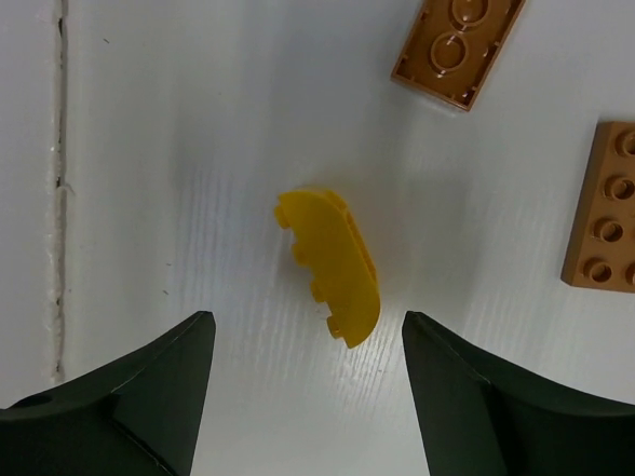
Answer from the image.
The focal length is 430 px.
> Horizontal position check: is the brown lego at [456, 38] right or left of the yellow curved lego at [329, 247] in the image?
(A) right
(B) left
(A) right
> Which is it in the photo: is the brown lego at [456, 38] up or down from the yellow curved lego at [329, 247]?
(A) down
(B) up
(B) up
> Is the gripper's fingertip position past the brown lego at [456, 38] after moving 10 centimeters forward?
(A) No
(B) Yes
(B) Yes
